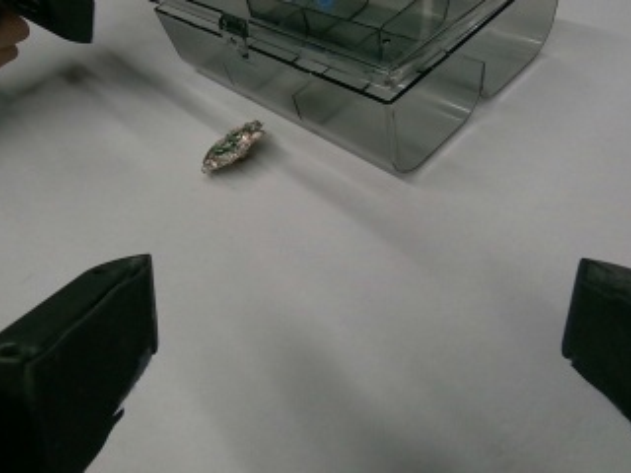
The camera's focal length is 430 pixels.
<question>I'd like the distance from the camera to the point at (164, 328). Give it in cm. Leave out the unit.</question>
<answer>17.3</answer>
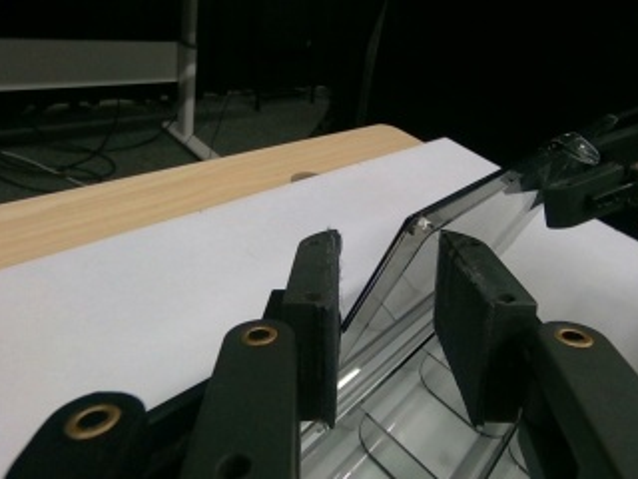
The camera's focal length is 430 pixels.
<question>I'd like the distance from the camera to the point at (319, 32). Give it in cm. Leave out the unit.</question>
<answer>243.2</answer>
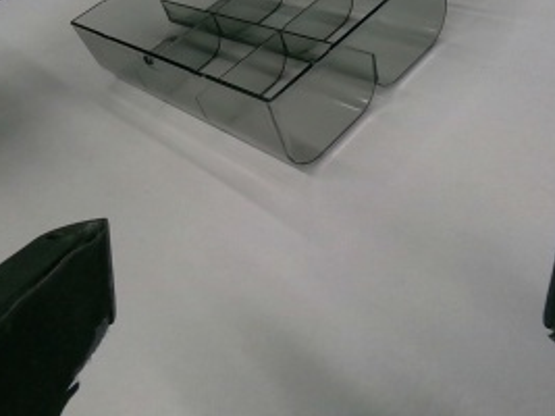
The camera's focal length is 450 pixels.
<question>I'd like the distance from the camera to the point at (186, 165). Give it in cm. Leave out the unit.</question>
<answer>23.1</answer>
